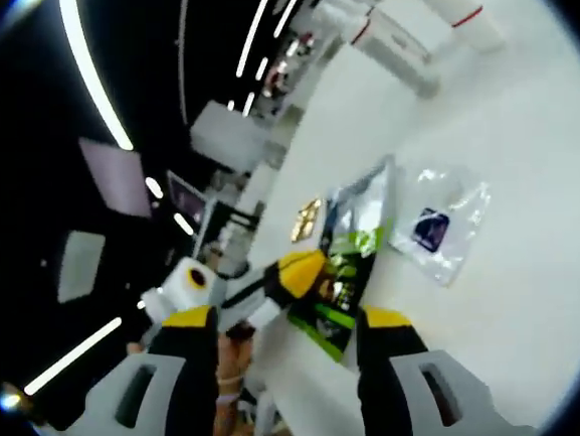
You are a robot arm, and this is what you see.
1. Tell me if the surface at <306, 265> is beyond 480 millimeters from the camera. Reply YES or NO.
NO
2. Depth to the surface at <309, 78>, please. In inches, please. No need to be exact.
Estimated at 89 inches.
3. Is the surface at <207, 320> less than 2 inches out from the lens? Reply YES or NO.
NO
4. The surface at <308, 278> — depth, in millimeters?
About 199 millimeters from the camera.
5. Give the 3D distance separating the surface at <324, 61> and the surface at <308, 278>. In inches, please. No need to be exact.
Best guess: 109 inches.
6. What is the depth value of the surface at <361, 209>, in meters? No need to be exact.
Somewhere near 0.19 meters.
